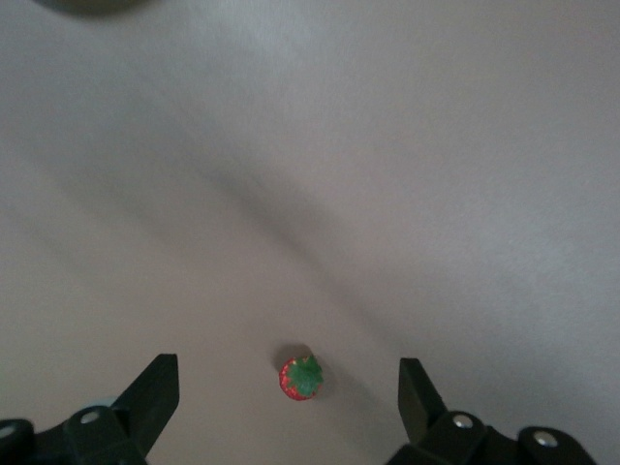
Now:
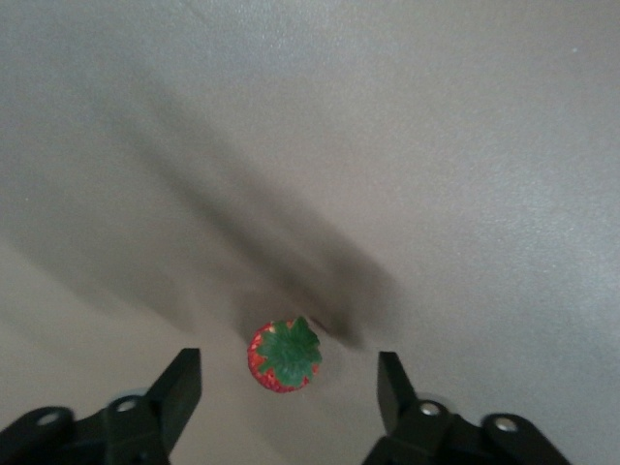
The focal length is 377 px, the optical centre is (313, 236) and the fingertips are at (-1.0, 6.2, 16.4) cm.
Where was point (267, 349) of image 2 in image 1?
[292, 373]
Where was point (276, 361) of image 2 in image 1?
[297, 381]
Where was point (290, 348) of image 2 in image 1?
[304, 374]
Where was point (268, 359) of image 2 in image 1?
[292, 379]
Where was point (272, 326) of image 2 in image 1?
[294, 360]
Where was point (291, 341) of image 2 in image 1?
[305, 369]
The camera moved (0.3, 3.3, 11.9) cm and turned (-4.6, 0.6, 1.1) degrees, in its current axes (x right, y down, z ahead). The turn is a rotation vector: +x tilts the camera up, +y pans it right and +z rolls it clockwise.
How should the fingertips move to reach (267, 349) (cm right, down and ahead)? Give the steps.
Match in image 1: (292, 373)
Lens distortion: small
Corrected for the turn = (292, 373) rotated by (4.6, -0.6, -1.1) degrees = (291, 340)
Shift in x = 291 - 267 = 24 px
Pixels from centre = 291 - 313 = -22 px
Depth = (focal length · move right - pixels from centre · move ahead) / shift = (377 · 0.3 - (-22) · 11.9) / 24 = (113.1 - (-261.8)) / 24 = 374.9 / 24 = 15.6 cm
Right of the camera = (x - centre x) · depth / focal length = (267 - 313) · 15.6 / 377 = -1.9 cm
Down from the camera = (y - centre y) · depth / focal length = (349 - 236) · 15.6 / 377 = 4.7 cm
From the fingertips = (right, down, depth) - fingertips = (-1.9, 4.7, 15.6) - (-1.0, 6.2, 16.4) = (-0.9, -1.5, -0.8) cm
Would the fingertips close on that exact spot? maybe
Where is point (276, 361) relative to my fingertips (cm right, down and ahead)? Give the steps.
Match in image 1: (297, 381)
Lens distortion: small
Corrected for the turn = (297, 381) rotated by (4.6, -0.6, -1.1) degrees = (296, 348)
Shift in x = 296 - 276 = 20 px
Pixels from centre = 296 - 313 = -17 px
Depth = (focal length · move right - pixels from centre · move ahead) / shift = (377 · 0.3 - (-17) · 11.9) / 20 = (113.1 - (-202.3)) / 20 = 315.4 / 20 = 15.8 cm
Right of the camera = (x - centre x) · depth / focal length = (276 - 313) · 15.8 / 377 = -1.6 cm
Down from the camera = (y - centre y) · depth / focal length = (361 - 236) · 15.8 / 377 = 5.2 cm
From the fingertips = (right, down, depth) - fingertips = (-1.6, 5.2, 15.8) - (-1.0, 6.2, 16.4) = (-0.6, -1.0, -0.6) cm
Would the fingertips close on that exact spot? maybe
